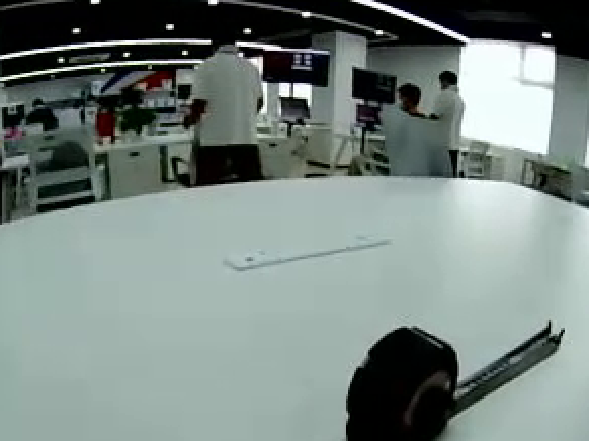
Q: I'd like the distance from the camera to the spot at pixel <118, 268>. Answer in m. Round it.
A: Estimated at 0.59 m.
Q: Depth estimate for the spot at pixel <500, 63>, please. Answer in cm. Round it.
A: I'd estimate 571 cm.
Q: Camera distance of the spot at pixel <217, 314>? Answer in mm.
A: That's 459 mm.
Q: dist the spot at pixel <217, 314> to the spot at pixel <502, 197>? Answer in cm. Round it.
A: Looks like 130 cm.
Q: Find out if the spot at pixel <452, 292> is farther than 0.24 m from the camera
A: Yep.
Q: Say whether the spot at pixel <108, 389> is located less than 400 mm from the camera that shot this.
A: Yep.
